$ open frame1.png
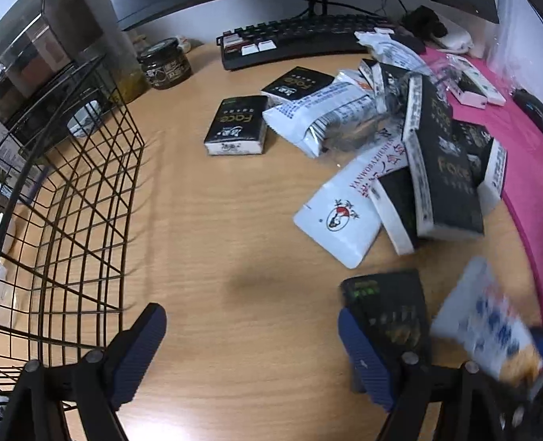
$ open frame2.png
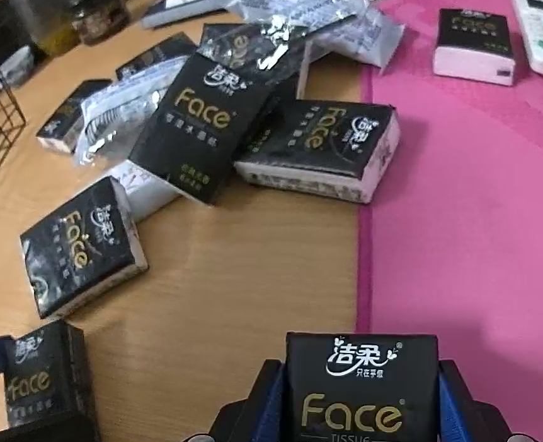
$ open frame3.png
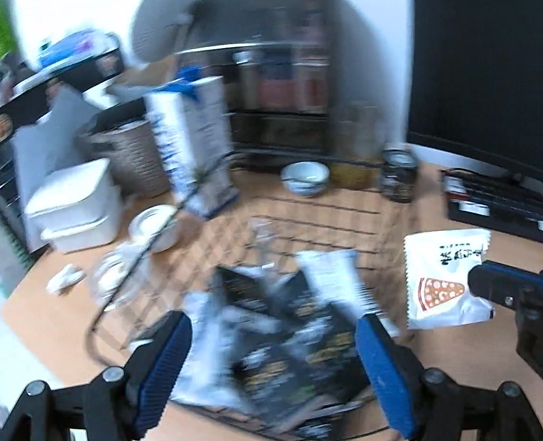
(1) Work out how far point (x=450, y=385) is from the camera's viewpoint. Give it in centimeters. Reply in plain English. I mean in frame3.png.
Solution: It's about 6.1 cm away.
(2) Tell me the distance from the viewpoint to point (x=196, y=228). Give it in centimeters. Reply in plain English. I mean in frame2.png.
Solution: Roughly 18.9 cm.
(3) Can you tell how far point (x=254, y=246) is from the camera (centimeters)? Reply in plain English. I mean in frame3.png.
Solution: The camera is 38.2 cm from point (x=254, y=246).
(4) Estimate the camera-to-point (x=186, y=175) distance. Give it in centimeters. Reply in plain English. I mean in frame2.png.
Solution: 17.4 cm from the camera.
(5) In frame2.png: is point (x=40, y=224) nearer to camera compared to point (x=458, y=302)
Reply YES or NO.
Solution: NO.
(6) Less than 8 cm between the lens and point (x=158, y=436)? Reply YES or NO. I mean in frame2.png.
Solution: NO.
